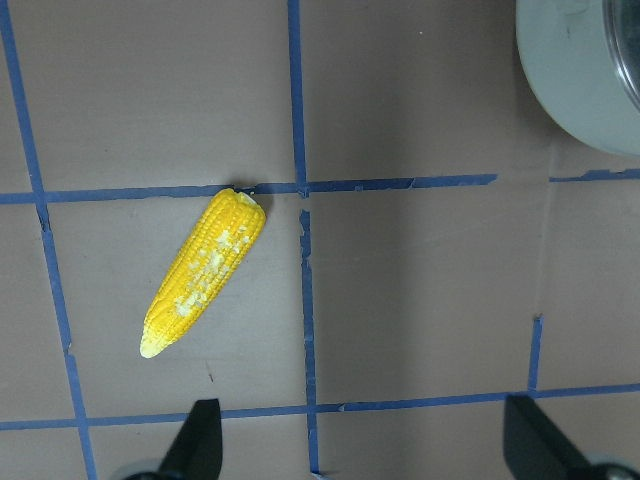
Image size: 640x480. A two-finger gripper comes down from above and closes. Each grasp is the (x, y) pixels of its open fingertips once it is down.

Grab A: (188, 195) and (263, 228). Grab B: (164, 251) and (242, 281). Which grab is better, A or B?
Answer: B

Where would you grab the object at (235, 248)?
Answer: [[164, 255], [229, 294]]

